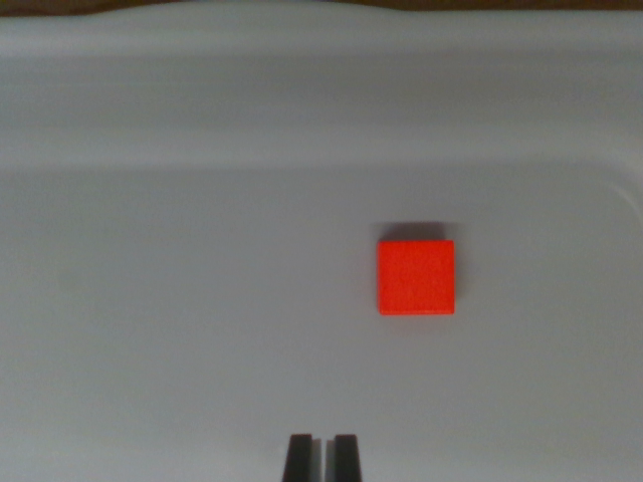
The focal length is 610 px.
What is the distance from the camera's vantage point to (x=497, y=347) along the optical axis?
1.266 feet

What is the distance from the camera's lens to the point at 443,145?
0.385 m

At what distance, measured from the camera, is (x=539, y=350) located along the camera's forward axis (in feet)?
1.267

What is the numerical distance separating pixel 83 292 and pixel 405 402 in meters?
0.210

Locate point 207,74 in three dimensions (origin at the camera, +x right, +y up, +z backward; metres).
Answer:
(-0.073, 0.107, -0.382)

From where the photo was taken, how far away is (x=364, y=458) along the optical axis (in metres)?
0.383

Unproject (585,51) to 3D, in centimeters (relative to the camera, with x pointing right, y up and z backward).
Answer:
(16.1, 12.2, -38.5)

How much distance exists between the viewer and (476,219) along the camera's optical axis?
0.386 meters

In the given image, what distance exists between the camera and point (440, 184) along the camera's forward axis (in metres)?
0.385

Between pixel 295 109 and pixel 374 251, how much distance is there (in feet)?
0.332

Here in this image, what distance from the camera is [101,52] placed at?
14.96 inches

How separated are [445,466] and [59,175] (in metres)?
0.299

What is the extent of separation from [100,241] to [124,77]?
10.2cm

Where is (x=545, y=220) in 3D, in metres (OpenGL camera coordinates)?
(0.137, 0.017, -0.387)

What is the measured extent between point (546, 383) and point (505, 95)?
181mm

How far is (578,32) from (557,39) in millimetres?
14

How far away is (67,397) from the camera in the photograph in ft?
1.248

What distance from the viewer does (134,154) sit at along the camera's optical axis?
381 millimetres
